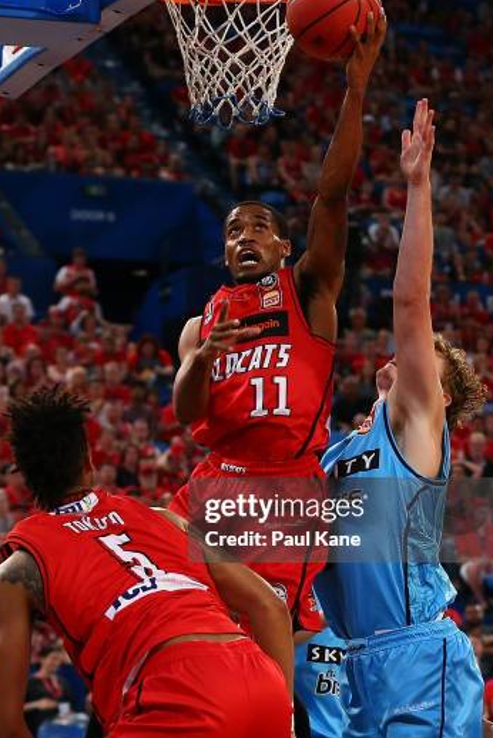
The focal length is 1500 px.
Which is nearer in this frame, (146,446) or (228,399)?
(228,399)

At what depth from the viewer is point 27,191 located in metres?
15.6

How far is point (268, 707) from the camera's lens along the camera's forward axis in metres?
3.60

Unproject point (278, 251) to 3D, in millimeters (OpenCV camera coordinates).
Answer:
(114, -420, 5341)

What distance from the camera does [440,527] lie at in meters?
4.78

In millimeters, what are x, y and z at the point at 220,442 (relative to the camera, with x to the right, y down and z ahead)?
(-92, 256, 5226)

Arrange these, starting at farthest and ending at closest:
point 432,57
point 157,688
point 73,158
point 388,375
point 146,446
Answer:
point 432,57 → point 73,158 → point 146,446 → point 388,375 → point 157,688

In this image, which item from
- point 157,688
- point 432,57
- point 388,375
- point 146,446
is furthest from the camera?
point 432,57

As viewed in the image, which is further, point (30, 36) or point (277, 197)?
point (277, 197)

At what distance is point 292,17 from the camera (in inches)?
202

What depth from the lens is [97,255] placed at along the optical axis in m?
16.0

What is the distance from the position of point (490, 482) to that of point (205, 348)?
660cm

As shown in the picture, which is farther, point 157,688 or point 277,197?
point 277,197

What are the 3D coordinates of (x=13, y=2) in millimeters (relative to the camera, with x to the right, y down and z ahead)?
(-754, -1188, 4853)

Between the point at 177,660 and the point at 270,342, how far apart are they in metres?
1.76

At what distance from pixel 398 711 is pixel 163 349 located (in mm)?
9755

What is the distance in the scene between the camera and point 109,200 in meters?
15.8

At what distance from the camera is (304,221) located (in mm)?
15432

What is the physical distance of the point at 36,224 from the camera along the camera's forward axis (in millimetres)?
15691

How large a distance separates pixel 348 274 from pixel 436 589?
414 inches

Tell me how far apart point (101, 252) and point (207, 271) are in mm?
2256

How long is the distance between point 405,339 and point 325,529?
86 cm

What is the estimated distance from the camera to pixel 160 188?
16.2 metres
